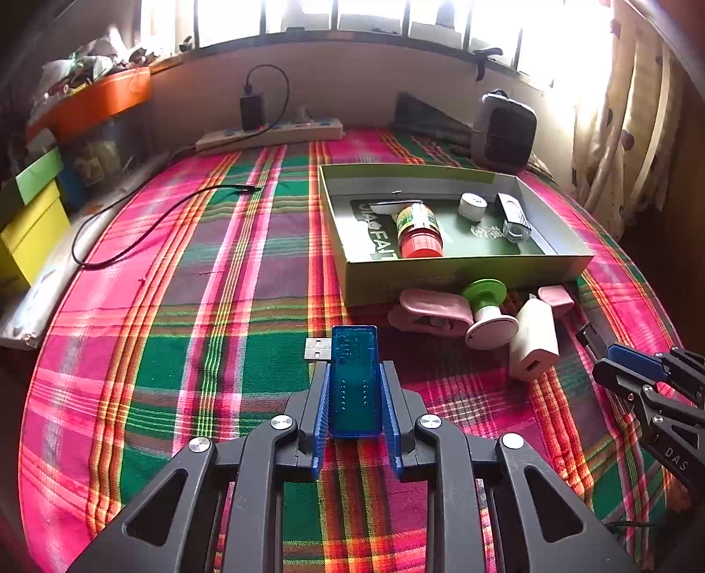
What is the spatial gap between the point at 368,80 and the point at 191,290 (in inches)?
19.89

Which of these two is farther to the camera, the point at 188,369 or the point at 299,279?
the point at 299,279

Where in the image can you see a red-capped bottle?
(419, 229)

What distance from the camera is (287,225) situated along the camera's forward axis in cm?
22.4

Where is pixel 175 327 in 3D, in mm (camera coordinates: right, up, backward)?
(-115, -18, -150)

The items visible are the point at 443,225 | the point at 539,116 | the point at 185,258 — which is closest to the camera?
the point at 185,258

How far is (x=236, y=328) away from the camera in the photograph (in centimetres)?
15.4

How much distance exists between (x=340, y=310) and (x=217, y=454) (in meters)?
0.11

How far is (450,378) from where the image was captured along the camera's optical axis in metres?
0.14

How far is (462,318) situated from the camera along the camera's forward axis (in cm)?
14.1

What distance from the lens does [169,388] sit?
12.4 centimetres

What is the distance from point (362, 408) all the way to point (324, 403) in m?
0.02

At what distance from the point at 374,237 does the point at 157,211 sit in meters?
0.25

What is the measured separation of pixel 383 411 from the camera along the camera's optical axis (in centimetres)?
9.6

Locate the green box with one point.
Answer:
(445, 273)

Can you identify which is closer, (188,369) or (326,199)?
(188,369)

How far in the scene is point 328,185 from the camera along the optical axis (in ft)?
0.81

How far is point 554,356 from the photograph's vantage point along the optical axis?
0.376 feet

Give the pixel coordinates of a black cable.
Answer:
(152, 226)

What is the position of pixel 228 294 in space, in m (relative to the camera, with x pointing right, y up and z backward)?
(-0.083, 0.003, -0.171)

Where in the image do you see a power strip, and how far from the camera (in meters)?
[269, 135], 0.373 meters
